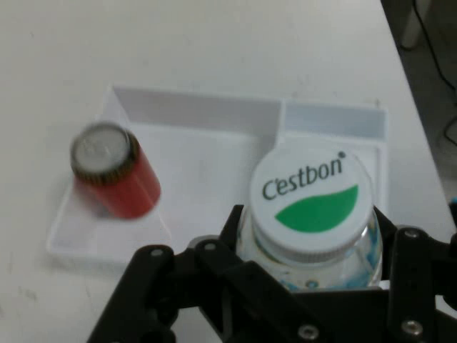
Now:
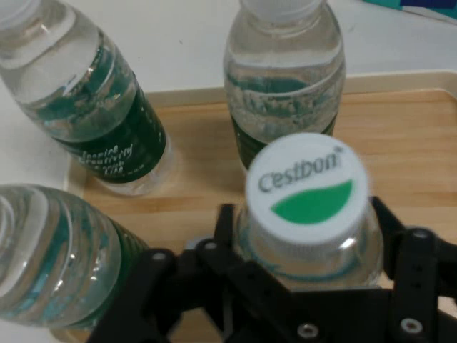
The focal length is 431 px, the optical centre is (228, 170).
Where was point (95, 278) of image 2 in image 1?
out of view
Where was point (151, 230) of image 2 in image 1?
out of view
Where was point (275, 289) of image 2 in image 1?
on the gripper
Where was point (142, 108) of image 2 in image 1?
out of view
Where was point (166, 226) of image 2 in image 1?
out of view
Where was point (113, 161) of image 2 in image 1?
out of view
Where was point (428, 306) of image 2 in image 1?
on the gripper
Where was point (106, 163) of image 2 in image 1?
out of view
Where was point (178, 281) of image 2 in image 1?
moved
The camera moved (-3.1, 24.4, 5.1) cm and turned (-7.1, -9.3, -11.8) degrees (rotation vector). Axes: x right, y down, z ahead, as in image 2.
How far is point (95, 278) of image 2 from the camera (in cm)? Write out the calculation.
Same point in image 1: out of view, so can't triangulate
Depth by eye ≈ 20.3 cm
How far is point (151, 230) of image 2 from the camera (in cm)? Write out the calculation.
Same point in image 1: out of view, so can't triangulate
Depth by eye ≈ 32.2 cm
